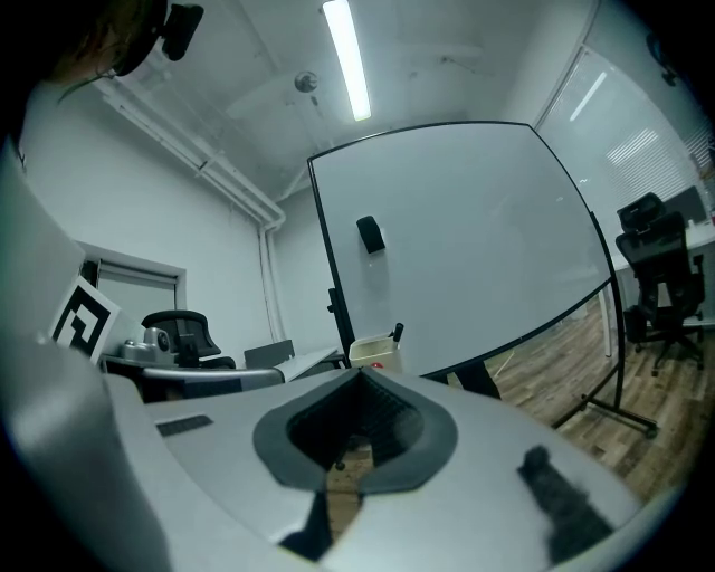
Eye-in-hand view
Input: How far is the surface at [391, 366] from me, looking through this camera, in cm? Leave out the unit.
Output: 34.2
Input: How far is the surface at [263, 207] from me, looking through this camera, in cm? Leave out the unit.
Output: 214.4
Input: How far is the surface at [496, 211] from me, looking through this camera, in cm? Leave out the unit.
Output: 44.5
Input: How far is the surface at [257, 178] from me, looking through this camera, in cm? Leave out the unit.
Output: 217.9
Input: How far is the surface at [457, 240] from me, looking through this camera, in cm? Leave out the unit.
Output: 45.7
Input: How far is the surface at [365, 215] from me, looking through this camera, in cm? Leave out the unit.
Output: 51.5
